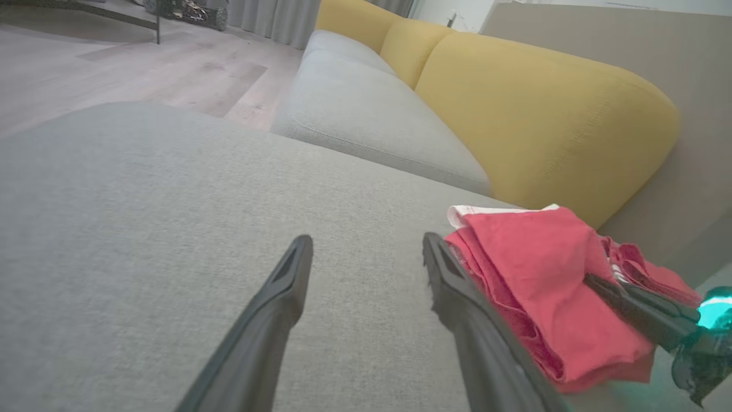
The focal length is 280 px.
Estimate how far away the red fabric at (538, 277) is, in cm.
21.7
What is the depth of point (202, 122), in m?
0.366
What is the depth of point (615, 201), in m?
0.700
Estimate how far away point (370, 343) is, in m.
0.192
